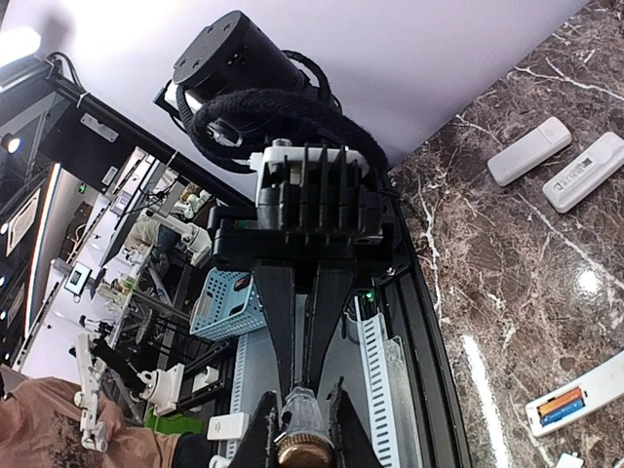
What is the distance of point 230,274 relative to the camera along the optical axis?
97.3 centimetres

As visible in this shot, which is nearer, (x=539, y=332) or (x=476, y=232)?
(x=539, y=332)

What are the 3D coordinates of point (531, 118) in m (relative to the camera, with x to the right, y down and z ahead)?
(0.363, -0.184, 0.422)

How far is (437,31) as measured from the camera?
0.507m

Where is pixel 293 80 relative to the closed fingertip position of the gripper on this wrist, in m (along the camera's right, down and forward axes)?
(-0.005, -0.141, 0.086)

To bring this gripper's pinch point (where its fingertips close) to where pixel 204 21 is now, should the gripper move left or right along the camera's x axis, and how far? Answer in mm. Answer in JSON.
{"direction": "left", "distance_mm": 181}

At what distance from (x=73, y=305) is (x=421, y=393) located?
3.727 m

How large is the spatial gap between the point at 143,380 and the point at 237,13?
98.1 centimetres

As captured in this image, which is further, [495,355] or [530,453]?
[495,355]

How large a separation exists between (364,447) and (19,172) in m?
5.886

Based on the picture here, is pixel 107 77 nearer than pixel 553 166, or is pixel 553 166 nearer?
pixel 553 166

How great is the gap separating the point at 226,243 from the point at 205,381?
74.5 cm

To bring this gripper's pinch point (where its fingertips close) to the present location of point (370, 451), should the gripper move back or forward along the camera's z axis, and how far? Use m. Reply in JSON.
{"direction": "back", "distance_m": 0.033}

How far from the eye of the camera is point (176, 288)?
3.134m

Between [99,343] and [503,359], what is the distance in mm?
929

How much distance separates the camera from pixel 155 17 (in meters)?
0.496

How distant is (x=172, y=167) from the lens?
69.4 centimetres

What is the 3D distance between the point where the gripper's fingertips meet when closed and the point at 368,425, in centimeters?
36.8

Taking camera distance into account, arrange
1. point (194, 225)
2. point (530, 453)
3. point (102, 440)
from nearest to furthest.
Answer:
point (530, 453) < point (102, 440) < point (194, 225)

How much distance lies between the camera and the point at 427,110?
0.606 meters

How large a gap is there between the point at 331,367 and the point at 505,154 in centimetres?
42.3

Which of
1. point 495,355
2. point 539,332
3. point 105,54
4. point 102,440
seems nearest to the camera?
point 539,332

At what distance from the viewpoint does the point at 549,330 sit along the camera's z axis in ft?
0.905

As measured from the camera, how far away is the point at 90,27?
1.615 ft

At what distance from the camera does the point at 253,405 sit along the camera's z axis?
0.602 m

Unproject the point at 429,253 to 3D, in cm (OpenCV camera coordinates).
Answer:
(19.0, 2.9, 47.6)

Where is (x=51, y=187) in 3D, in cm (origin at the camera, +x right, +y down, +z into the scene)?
(-404.9, -75.4, 429.1)
